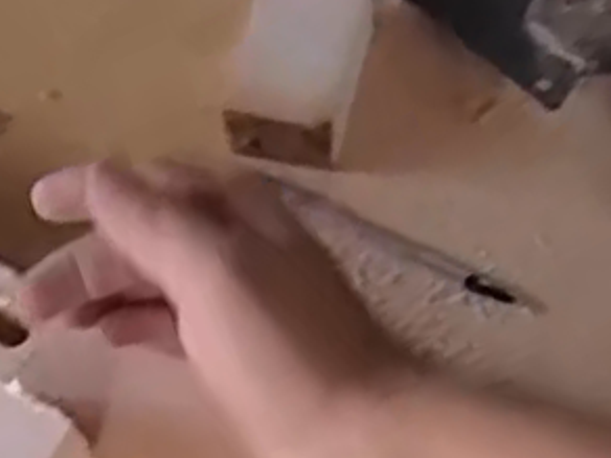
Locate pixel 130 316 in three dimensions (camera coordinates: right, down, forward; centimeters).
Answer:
(-6.4, 3.2, 49.2)

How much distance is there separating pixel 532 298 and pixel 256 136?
0.142 meters

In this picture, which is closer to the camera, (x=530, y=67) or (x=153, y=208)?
(x=153, y=208)

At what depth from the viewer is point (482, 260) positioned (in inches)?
23.20

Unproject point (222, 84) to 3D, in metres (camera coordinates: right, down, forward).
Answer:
(-0.039, -0.067, 0.622)

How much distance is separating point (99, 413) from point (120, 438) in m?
0.012

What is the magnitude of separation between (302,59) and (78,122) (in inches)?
4.39

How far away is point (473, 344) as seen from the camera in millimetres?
575

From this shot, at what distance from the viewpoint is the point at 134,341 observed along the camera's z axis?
49.1cm

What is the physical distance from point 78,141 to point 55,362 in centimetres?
15.6

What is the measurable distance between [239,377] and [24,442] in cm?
8.8

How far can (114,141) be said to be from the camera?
2.035 ft

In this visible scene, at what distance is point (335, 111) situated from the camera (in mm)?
605

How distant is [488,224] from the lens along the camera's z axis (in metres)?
0.597

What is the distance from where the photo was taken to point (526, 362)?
0.570 metres

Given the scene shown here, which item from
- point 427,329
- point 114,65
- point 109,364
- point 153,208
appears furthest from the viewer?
point 114,65

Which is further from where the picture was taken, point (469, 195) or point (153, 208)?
point (469, 195)

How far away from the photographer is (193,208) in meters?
0.428

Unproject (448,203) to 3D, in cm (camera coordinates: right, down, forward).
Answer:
(6.5, -1.1, 60.4)

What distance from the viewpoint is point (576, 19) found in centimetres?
61.8

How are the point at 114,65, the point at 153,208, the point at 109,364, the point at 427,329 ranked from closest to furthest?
the point at 153,208, the point at 109,364, the point at 427,329, the point at 114,65
